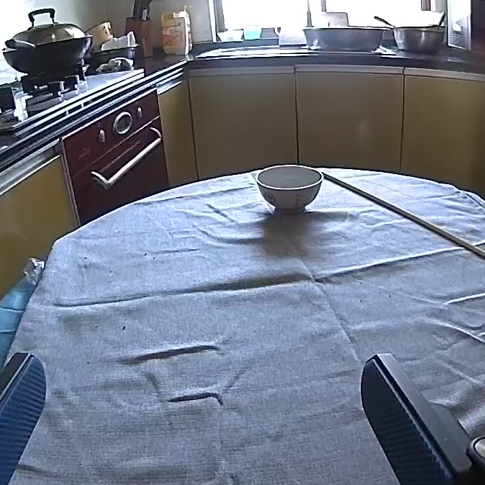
Is the grey cloth at 273,392 on the right-hand or left-hand side of the long thin stick at 445,234 in this picture?
left
Which 3D move takes the white bowl at 289,188 to the long thin stick at 445,234, stated as camera left/right, up/down and forward/back distances? [cm] Positive means right and up and forward.
[+24.3, -7.5, -7.4]
Quick check: is the white bowl at 289,188 more than 5.7cm wide?
Yes
The white bowl at 289,188 is the goal; which way does the grey cloth at 273,392 move relative to the camera: farther or closer?
farther
